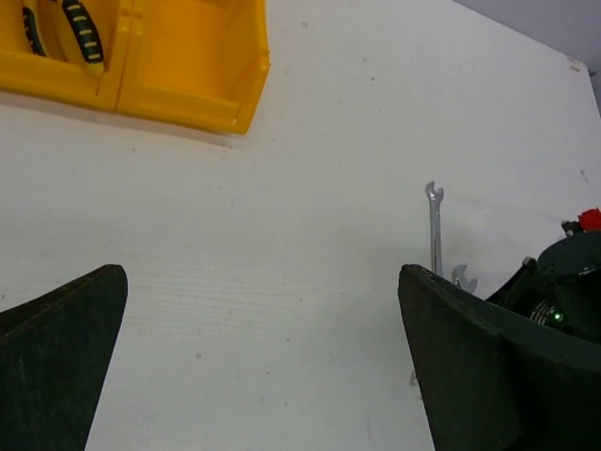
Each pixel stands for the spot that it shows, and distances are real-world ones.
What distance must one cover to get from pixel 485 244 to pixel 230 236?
0.346 metres

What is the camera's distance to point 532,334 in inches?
3.44

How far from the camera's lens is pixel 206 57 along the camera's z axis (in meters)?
0.457

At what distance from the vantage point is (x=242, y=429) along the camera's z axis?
1.230 ft

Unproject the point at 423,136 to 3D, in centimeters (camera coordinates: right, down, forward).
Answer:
(15.8, -11.4, 59.1)

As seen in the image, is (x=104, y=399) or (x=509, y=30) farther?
(x=509, y=30)

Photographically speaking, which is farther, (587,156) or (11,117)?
(587,156)

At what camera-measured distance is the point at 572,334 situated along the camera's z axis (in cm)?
34.1

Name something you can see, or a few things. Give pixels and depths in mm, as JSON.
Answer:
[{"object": "thin bar", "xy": [435, 230], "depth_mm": 549}]

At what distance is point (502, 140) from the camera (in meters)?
0.675

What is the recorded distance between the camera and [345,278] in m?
0.468

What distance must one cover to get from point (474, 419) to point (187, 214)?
341mm

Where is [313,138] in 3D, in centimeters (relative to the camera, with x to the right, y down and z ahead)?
(1.4, -9.5, 49.9)

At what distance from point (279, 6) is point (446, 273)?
372 mm

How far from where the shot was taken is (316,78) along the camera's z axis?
1.734ft

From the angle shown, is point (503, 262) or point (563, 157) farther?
point (563, 157)

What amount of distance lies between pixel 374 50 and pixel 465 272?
0.999 ft

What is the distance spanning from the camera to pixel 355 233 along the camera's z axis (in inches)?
19.34
